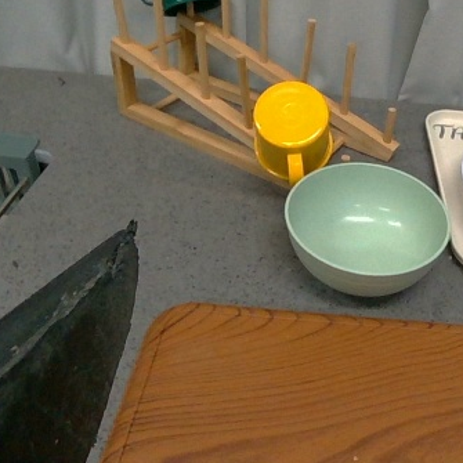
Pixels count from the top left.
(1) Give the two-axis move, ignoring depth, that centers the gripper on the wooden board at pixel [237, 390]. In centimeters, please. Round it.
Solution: Left: 6 cm, down: 26 cm
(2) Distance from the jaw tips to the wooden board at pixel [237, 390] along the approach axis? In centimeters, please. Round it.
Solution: 16 cm
